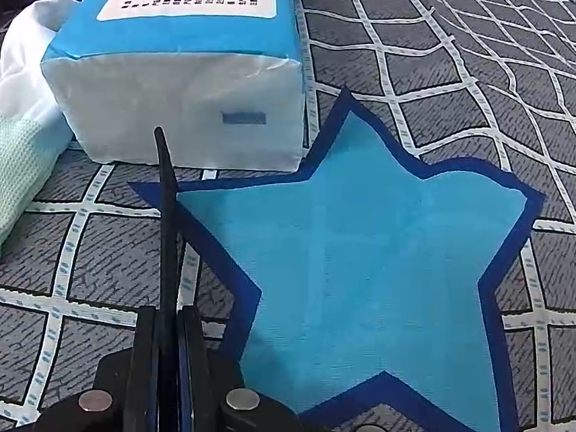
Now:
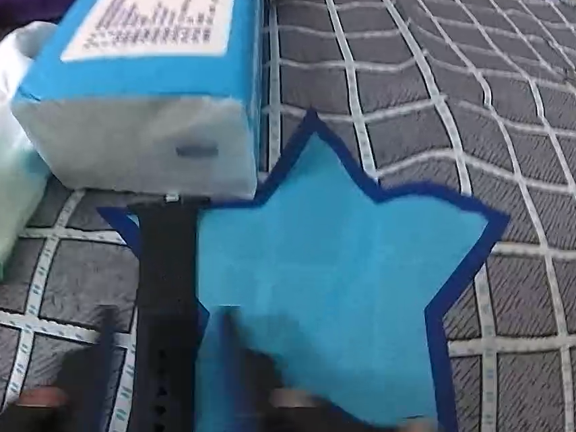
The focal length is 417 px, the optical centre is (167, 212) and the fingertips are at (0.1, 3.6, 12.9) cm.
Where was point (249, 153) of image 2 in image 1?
[299, 121]
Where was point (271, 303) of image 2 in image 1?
[324, 274]
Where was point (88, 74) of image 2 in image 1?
[131, 32]
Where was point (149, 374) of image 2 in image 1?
[200, 356]
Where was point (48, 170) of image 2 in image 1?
[66, 143]
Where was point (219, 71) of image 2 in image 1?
[272, 32]
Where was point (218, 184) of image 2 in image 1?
[260, 157]
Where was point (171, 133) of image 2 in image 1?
[218, 96]
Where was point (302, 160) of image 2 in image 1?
[342, 135]
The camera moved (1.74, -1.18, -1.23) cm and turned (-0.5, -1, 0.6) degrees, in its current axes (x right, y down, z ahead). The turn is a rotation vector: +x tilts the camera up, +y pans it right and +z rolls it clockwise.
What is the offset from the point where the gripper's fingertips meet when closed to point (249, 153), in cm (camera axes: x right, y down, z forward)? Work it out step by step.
Match in image 1: (299, 121)
Lens distortion: too large to triangulate
Depth by eye ~ 14.5 cm
Right of the camera = (x - centre x) * depth / focal length = (249 - 167) * 14.5 / 417 = 2.9 cm
Down from the camera = (y - centre y) * depth / focal length = (153 - 212) * 14.5 / 417 = -2.1 cm
From the fingertips = (right, down, depth) - fingertips = (2.9, -2.1, 14.5) - (0.1, 3.6, 12.9) = (2.8, -5.7, 1.6) cm
If I closed now, would that point be between the fingertips? no
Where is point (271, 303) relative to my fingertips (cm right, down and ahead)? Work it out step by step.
Match in image 1: (324, 274)
Lens distortion: too large to triangulate
Depth by eye ~ 13.6 cm
Right of the camera ~ 3.5 cm
Down from the camera ~ 3.1 cm
From the fingertips = (right, down, depth) - fingertips = (3.5, 3.1, 13.6) - (0.1, 3.6, 12.9) = (3.4, -0.5, 0.7) cm
If I closed now, would that point be between the fingertips? maybe
